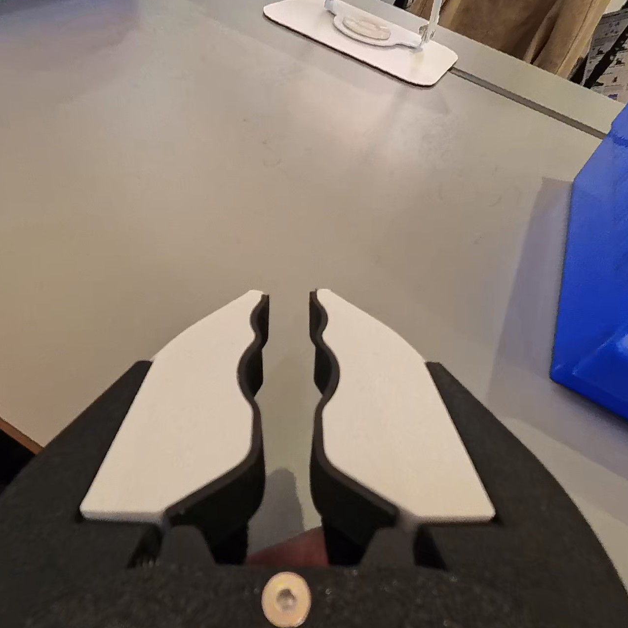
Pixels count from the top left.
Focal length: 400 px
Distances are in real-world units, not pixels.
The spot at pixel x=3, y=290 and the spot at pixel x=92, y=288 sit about 3.7 centimeters from each other.
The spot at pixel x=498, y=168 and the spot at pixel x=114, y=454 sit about 40.5 centimeters from each other.
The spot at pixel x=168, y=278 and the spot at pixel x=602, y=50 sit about 248.1 centimeters from each other.
